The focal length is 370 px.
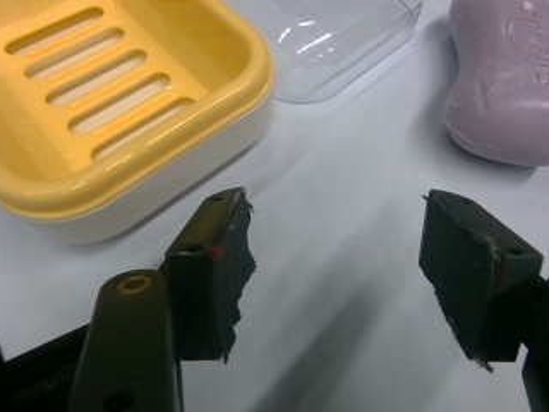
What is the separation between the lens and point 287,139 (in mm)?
152

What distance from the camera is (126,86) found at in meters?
0.152

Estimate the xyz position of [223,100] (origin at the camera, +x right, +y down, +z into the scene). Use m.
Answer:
(-0.015, -0.032, 0.115)

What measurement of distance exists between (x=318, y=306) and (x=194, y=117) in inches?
2.79

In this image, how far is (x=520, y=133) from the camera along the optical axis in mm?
123

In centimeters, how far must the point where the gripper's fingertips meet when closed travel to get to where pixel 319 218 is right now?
2.4

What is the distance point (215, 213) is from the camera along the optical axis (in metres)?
0.088

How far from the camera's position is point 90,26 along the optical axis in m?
0.167

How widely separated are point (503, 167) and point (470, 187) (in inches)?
0.75

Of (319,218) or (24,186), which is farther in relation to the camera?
(319,218)

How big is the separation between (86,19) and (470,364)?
0.674 ft

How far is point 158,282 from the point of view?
0.071 m

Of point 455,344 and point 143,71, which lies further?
point 143,71

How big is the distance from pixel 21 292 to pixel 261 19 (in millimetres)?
153

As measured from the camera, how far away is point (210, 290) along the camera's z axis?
2.85 inches

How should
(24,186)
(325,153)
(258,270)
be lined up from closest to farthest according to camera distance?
1. (24,186)
2. (258,270)
3. (325,153)

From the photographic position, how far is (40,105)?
148 mm

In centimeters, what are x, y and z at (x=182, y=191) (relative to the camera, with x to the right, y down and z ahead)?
(-3.4, -0.5, 14.2)

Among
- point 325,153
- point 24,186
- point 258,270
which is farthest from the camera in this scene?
point 325,153

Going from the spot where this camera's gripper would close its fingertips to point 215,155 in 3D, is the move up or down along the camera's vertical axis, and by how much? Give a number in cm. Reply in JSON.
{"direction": "up", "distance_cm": 2.5}

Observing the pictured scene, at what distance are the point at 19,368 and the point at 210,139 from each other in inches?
3.00

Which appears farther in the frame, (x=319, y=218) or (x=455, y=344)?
(x=319, y=218)

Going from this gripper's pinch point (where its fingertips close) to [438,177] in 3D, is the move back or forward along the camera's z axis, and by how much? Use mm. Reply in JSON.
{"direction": "forward", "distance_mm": 31}

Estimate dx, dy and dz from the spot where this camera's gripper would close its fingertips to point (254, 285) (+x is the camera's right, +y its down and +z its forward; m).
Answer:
(-0.025, 0.019, 0.013)

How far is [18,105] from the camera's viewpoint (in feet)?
0.481

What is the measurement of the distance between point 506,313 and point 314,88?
12.3 cm

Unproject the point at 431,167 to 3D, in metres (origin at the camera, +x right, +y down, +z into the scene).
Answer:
(0.063, -0.015, 0.145)
